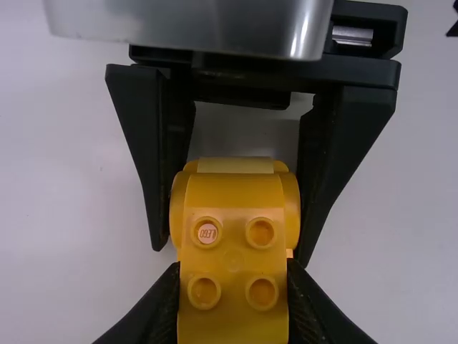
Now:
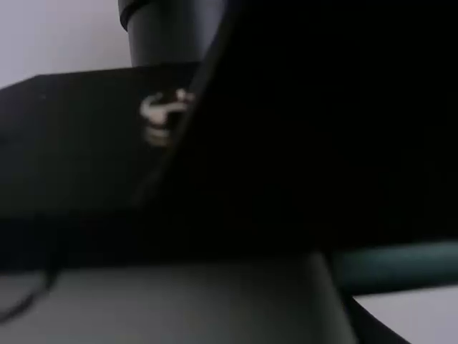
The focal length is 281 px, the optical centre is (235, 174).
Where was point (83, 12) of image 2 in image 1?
out of view
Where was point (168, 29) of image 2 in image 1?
out of view
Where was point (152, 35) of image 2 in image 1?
out of view
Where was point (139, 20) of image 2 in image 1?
out of view
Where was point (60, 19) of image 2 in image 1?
out of view
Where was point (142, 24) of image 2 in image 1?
out of view
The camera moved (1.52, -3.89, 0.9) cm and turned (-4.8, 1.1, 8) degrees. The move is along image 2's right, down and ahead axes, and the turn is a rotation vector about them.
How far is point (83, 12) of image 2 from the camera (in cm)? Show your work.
Same point in image 1: out of view, so can't triangulate
Depth ≈ 17.9 cm
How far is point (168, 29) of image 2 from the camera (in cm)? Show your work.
Same point in image 1: out of view, so can't triangulate
Depth ≈ 7.8 cm
